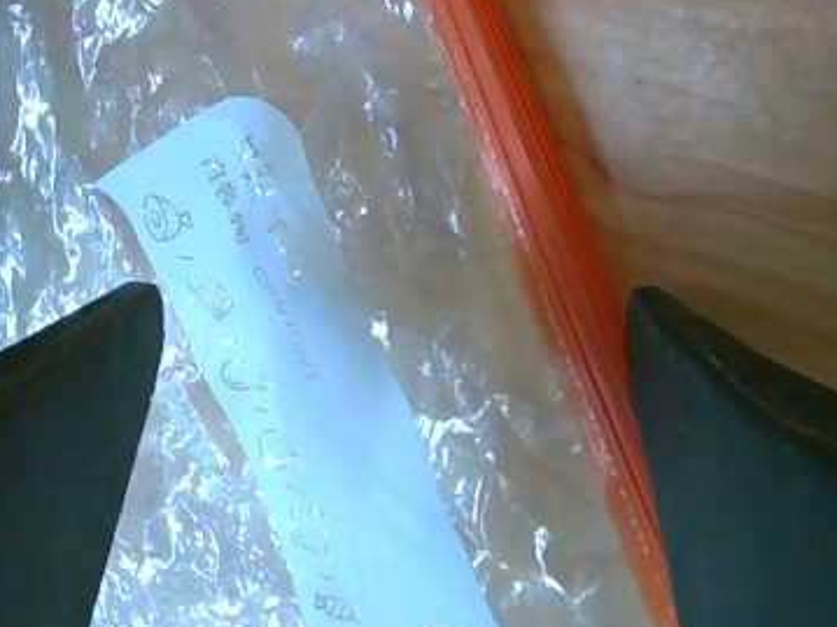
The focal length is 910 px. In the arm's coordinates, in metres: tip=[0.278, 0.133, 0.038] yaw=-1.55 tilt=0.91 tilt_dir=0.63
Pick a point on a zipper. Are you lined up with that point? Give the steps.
Zipper: at (486, 106)
Spot straight below the gripper: (483, 275)
Offset right in the image ≈ 0.005 m
Offset up in the image ≈ 0.033 m
Image right, in the arm's axes = (cos(yaw), sin(yaw)) = (cos(-1.55), sin(-1.55)) = (0.021, -1.000)
Image up, in the arm's axes = (-sin(yaw), cos(yaw)) = (1.000, 0.021)
Move = offset right × image right + offset up × image up = 0.005 × (0.021, -1.000) + 0.033 × (1.000, 0.021) = (0.033, -0.004) m
Target = tip + move = (0.278, 0.133) + (0.033, -0.004) = (0.311, 0.129) m
Distance to move = √(0.033² + (-0.004)²) = 0.033 m
Lined up (within 0.02 m)? 0.033 ≥ 0.02, so no
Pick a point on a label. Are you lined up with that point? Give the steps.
Label: at (306, 420)
Spot straight below the gripper: (483, 275)
Offset right in the image ≈ -0.048 m
Offset up in the image ≈ -0.042 m
Image right, in the arm's axes = (cos(yaw), sin(yaw)) = (cos(-1.55), sin(-1.55)) = (0.021, -1.000)
Image up, in the arm's axes = (-sin(yaw), cos(yaw)) = (1.000, 0.021)
Move = offset right × image right + offset up × image up = -0.048 × (0.021, -1.000) + (-0.042) × (1.000, 0.021) = (-0.043, 0.047) m
Target = tip + move = (0.278, 0.133) + (-0.043, 0.047) = (0.235, 0.180) m
Distance to move = √((-0.043)² + 0.047²) = 0.064 m
Lined up (within 0.02 m)? 0.064 ≥ 0.02, so no
